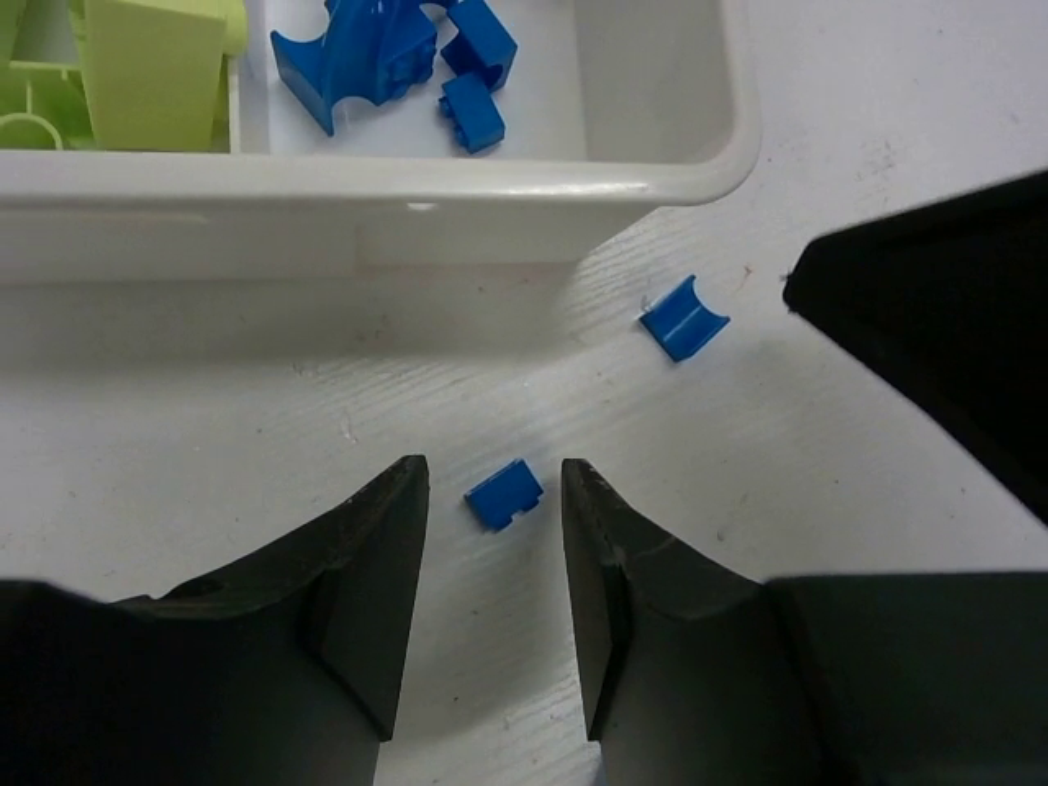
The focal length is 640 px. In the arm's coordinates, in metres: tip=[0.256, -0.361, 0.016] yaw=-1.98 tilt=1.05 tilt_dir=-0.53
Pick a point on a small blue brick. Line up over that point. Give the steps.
Small blue brick: at (511, 492)
Spot straight below the gripper: (500, 472)
Error right in the image ≈ 0.003 m
Error up in the image ≈ -0.004 m
Image right, in the arm's axes = (cos(yaw), sin(yaw)) = (cos(-1.98), sin(-1.98)) = (-0.398, -0.917)
Image up, in the arm's axes = (-sin(yaw), cos(yaw)) = (0.917, -0.398)
Move = error right × image right + error up × image up = 0.003 × (-0.398, -0.917) + (-0.004) × (0.917, -0.398) = (-0.005, -0.001) m
New position = tip + move = (0.256, -0.361) + (-0.005, -0.001) = (0.251, -0.362) m
Length of the move = √((-0.005)² + (-0.001)²) = 0.005 m
Already lined up (within 0.02 m)? 0.005 < 0.02, so yes
